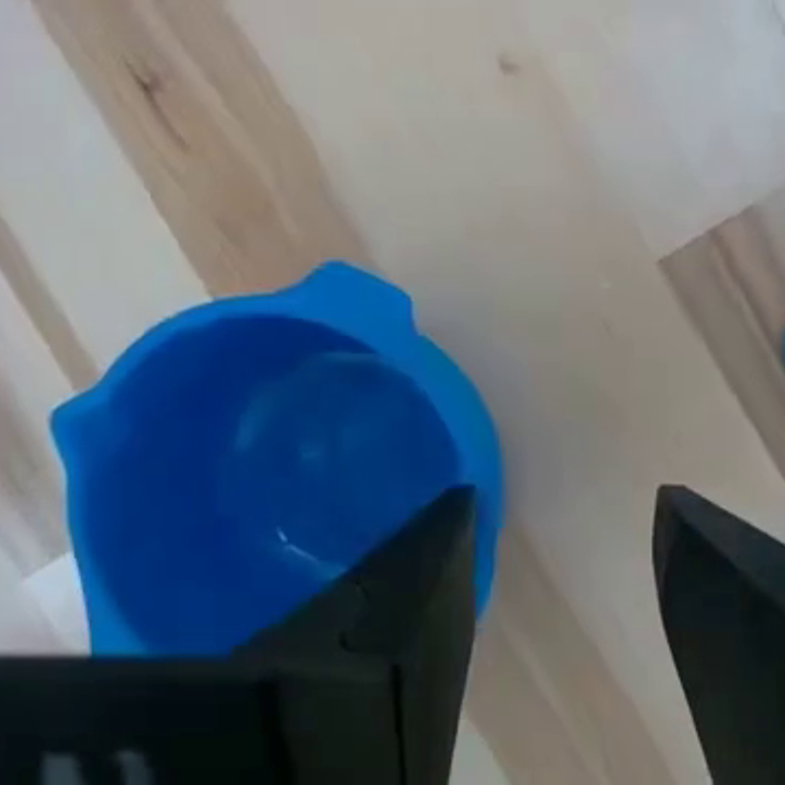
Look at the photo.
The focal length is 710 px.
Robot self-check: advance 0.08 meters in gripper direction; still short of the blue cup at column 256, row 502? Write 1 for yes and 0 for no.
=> 0
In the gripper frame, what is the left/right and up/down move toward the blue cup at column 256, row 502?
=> 0.063 meters left, 0.020 meters down
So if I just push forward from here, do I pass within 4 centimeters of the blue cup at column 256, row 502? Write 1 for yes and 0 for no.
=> 0
